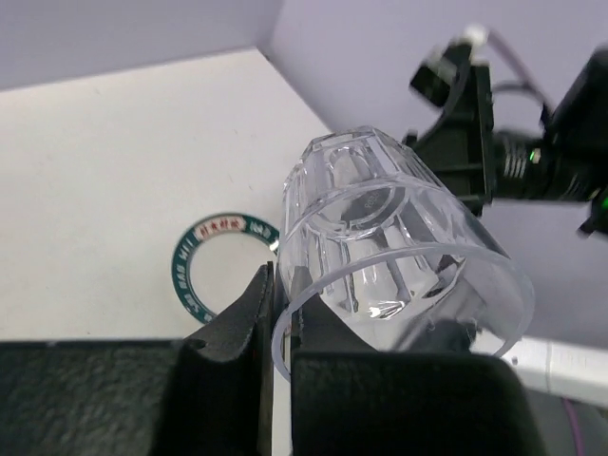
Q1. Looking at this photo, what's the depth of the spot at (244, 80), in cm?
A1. about 82.4 cm

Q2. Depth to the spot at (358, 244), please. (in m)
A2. about 0.120 m

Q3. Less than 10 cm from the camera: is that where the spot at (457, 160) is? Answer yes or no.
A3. no

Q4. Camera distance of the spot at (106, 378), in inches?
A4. about 1.2 in

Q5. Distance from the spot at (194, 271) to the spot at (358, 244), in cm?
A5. about 47.3 cm

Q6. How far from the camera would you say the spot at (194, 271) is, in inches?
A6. about 21.8 in

